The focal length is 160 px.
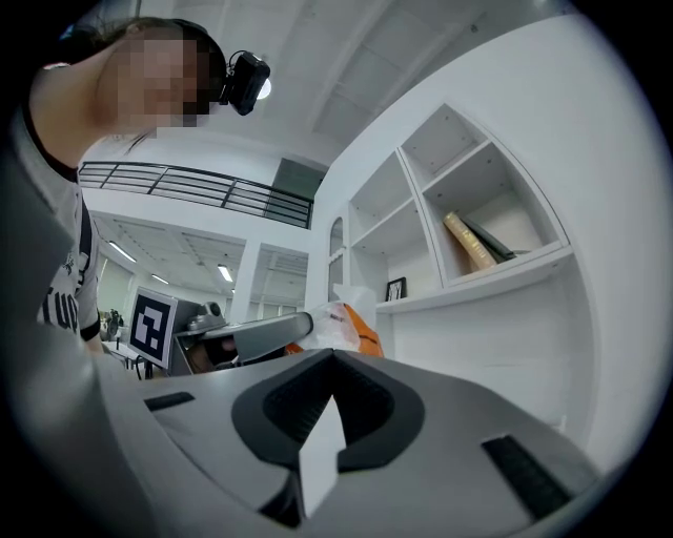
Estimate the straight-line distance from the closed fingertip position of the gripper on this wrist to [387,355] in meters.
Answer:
0.699

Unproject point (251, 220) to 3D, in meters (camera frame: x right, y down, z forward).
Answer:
(-1.282, -0.704, 2.134)

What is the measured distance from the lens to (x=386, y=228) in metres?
0.613

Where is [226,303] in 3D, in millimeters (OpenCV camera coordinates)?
(-3965, 1278, 4887)

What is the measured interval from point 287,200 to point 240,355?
119.44 inches

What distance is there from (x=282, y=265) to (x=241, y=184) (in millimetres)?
1753

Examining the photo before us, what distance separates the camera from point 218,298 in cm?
476.8

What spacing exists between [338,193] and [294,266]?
1871 millimetres

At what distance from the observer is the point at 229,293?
4.942m

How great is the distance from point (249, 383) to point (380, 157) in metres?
1.421

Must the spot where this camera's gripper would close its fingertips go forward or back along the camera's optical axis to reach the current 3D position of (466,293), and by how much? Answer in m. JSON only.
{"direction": "forward", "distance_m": 0.230}

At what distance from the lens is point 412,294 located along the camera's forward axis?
658mm

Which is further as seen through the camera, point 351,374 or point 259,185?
point 259,185

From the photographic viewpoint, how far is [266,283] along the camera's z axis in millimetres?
3910

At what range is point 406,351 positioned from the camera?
62.7 cm

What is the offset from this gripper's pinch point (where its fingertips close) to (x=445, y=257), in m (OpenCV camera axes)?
(0.280, -0.077, 0.251)

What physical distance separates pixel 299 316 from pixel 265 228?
2.363 meters

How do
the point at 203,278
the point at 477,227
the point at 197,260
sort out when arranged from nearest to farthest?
the point at 477,227 < the point at 197,260 < the point at 203,278

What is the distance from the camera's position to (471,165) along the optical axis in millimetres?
306

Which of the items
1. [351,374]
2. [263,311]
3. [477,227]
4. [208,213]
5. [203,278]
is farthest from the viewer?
[263,311]

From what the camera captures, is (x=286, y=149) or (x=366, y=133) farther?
(x=286, y=149)

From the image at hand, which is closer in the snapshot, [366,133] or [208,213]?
[366,133]

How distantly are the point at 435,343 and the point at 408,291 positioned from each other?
0.250 metres

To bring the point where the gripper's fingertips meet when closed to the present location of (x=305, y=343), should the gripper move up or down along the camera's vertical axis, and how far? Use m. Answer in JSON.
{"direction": "down", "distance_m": 0.026}

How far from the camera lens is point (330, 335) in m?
0.158

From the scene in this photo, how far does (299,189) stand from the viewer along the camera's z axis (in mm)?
3083

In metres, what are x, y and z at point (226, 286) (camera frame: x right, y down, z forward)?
(-3.697, 0.632, 4.605)
